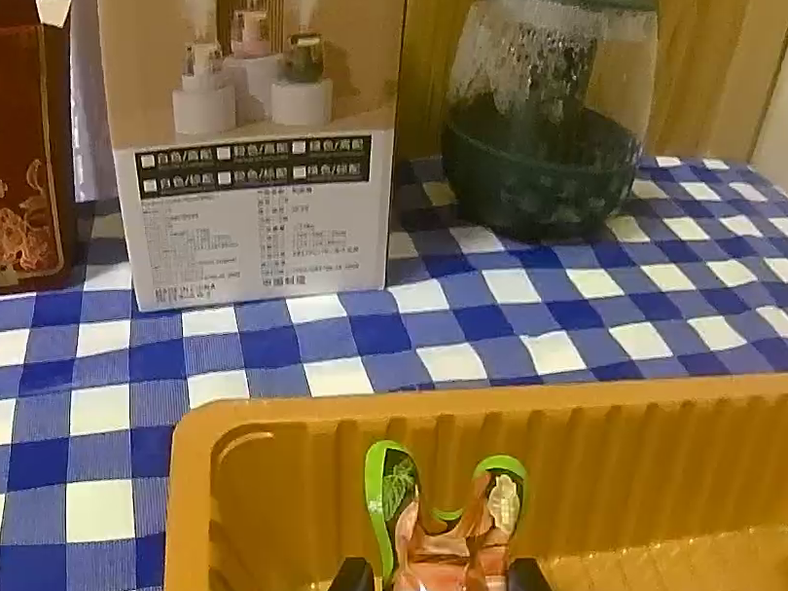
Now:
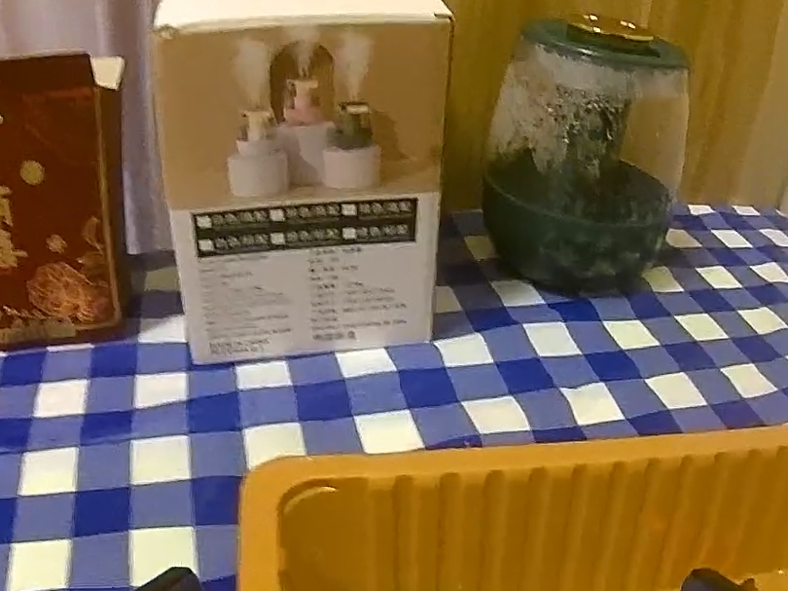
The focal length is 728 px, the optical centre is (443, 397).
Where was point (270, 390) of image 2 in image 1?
[216, 337]
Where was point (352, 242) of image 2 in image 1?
[302, 182]
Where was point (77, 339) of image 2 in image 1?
[20, 287]
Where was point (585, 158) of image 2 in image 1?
[548, 98]
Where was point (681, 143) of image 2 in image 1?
[649, 89]
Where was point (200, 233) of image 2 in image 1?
[144, 173]
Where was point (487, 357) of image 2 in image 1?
[444, 304]
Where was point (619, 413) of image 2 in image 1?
[580, 362]
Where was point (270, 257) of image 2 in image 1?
[217, 197]
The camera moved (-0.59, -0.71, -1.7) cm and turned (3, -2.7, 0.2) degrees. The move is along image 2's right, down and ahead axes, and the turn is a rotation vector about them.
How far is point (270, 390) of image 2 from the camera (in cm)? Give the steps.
Same point in image 1: (216, 337)
Lens distortion: too large to triangulate
Depth by eye ≈ 36.4 cm
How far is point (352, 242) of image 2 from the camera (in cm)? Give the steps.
Same point in image 1: (302, 182)
Lens distortion: too large to triangulate
Depth by eye ≈ 35.5 cm
